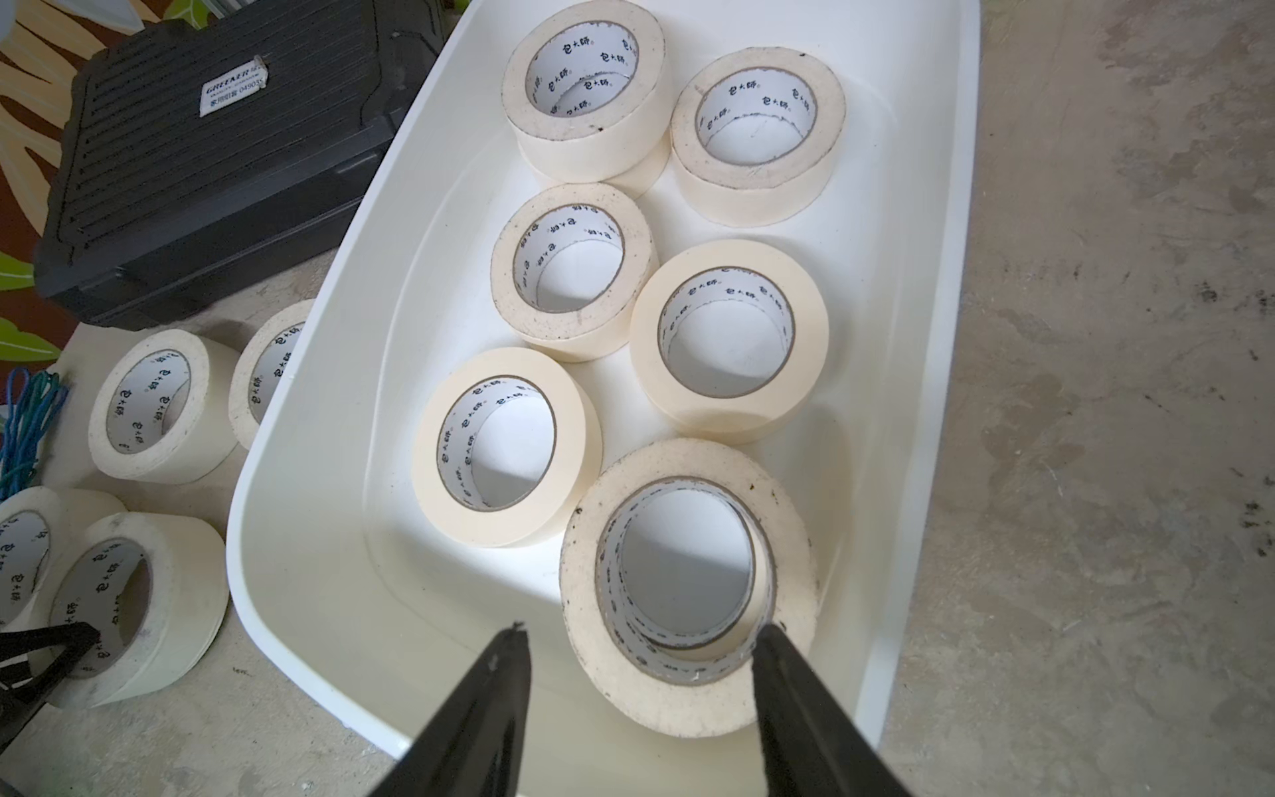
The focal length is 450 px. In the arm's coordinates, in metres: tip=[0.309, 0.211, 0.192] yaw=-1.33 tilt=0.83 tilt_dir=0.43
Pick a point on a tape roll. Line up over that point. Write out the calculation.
Tape roll: at (754, 173)
Spot straight below the gripper: (698, 604)
Gap right in the picture ≈ 0.050 m
Gap up in the picture ≈ 0.243 m
Picture right, in the arm's axes = (cos(yaw), sin(yaw)) = (cos(-1.33), sin(-1.33)) = (0.238, -0.971)
Picture up, in the arm's axes = (-sin(yaw), cos(yaw)) = (0.971, 0.238)
Move = gap right × picture right + gap up × picture up = 0.050 × (0.238, -0.971) + 0.243 × (0.971, 0.238) = (0.248, 0.009) m
New position = tip + move = (0.309, 0.211) + (0.248, 0.009) = (0.557, 0.220) m
Distance to move = √(0.248² + 0.009²) = 0.248 m
Lined up to begin with (within 0.02 m)? 0.248 ≥ 0.02, so no
